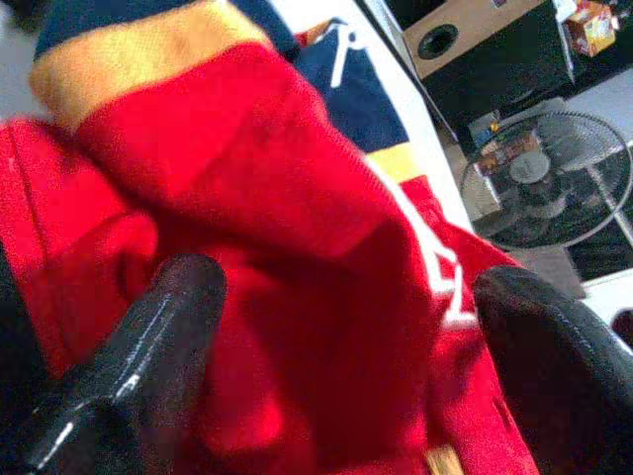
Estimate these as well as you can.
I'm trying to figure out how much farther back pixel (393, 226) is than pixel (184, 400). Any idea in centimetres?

2.5

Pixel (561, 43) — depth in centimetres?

95.3

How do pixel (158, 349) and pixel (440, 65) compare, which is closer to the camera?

pixel (158, 349)

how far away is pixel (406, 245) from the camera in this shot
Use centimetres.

9.6

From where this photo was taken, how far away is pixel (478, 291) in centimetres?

9.8

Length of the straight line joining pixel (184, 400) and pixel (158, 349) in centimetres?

1.5

